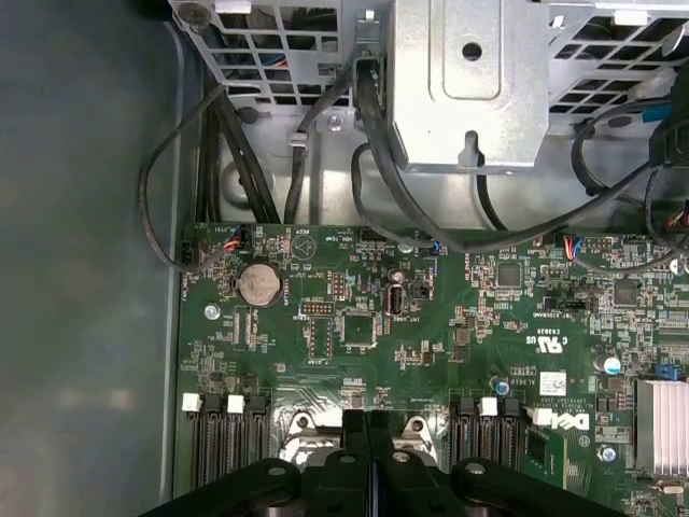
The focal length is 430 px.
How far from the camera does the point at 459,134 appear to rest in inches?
5.15

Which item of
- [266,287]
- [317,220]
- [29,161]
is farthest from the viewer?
[317,220]

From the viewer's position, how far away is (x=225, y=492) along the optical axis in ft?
0.31

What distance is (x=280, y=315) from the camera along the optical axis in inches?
8.27

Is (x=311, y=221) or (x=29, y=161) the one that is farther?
(x=311, y=221)

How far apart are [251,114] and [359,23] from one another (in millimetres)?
97

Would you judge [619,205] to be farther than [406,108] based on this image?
Yes

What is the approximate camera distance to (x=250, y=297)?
0.670ft

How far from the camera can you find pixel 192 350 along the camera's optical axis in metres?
0.21

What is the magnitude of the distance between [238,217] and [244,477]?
0.501 feet

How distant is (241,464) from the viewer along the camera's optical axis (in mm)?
205

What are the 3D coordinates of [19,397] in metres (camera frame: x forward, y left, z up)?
(0.111, 0.084, -0.035)

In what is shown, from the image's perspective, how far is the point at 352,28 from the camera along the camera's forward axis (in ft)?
0.50

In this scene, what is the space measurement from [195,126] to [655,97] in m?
0.22

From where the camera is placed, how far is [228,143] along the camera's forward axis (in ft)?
0.73

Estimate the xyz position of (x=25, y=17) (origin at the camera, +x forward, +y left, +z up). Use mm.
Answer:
(109, 81, 63)

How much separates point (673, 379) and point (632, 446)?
3.8cm

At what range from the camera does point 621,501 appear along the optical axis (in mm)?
205

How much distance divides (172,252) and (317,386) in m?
0.10

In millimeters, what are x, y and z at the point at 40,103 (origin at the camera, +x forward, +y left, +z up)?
(114, 82, 43)

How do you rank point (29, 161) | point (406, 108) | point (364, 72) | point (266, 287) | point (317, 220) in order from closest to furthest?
point (29, 161)
point (406, 108)
point (364, 72)
point (266, 287)
point (317, 220)

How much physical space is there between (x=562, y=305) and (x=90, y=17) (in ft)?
0.72
